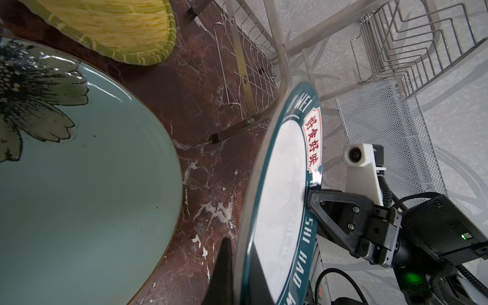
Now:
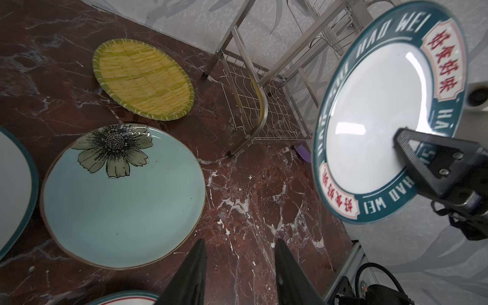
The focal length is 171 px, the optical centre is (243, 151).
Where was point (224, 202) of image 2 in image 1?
[203, 208]
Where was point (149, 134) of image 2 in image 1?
[81, 79]
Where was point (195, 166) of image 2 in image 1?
[169, 154]
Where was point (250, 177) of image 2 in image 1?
[236, 172]
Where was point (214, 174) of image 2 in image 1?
[193, 165]
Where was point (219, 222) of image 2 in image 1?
[195, 239]
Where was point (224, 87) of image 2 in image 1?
[217, 41]
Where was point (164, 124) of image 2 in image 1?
[117, 68]
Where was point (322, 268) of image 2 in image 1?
hidden
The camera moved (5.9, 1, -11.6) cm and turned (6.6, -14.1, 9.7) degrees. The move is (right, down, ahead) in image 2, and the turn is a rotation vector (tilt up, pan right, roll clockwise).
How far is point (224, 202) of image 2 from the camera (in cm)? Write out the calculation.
Same point in image 1: (203, 208)
Lens distortion: small
Corrected for the turn = (203, 208) rotated by (-6.6, 14.1, -9.7) degrees = (257, 232)
Shift in x = 257 - 224 = 33 px
Pixels from centre = 257 - 243 = 14 px
Depth = (focal length * move right - pixels from centre * move ahead) / shift = (171 * 5.9 - 14 * (-11.6)) / 33 = (1008.9 - (-162.4)) / 33 = 1171.3 / 33 = 35.5 cm
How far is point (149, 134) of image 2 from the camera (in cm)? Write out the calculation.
Same point in image 1: (81, 79)
Lens distortion: small
Corrected for the turn = (81, 79) rotated by (-6.6, 14.1, -9.7) degrees = (144, 130)
Shift in x = 144 - 149 = -5 px, too small to triangulate
Depth by eye ~ 30.0 cm
